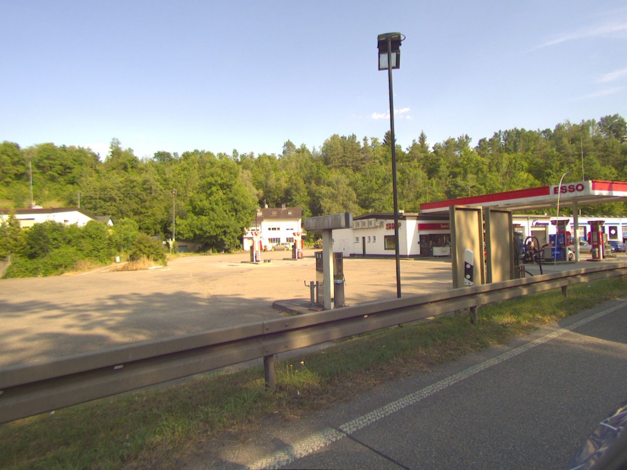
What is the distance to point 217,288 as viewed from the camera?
1652 cm

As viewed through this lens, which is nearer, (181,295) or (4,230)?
(181,295)

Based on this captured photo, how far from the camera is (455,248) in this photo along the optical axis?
773cm

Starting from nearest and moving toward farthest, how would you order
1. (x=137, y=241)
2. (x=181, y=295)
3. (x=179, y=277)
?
1. (x=181, y=295)
2. (x=179, y=277)
3. (x=137, y=241)

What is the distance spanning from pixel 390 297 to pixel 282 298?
11.6ft

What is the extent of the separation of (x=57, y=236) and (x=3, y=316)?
3556cm

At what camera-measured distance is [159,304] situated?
41.2ft

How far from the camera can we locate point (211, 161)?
6946 centimetres

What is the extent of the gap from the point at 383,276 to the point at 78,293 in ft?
46.8

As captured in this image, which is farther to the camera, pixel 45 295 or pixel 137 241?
pixel 137 241

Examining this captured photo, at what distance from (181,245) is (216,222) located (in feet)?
43.7

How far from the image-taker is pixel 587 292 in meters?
9.48

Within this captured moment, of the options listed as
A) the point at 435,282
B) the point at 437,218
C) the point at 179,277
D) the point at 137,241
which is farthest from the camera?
the point at 437,218

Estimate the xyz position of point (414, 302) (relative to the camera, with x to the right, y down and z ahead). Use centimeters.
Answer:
(305, 195, 1192)

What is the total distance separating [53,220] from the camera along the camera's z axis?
41.9m

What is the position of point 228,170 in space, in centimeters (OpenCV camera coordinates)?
(-1561, -1140, 7055)

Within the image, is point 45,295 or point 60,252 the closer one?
point 45,295

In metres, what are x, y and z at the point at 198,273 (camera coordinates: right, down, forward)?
(-7.34, 2.39, 24.61)

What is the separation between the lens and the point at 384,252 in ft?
136

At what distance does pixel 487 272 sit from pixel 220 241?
213 feet

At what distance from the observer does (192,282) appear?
18.9m

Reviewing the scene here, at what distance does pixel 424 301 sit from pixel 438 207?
26.9 m

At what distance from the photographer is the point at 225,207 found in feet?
223
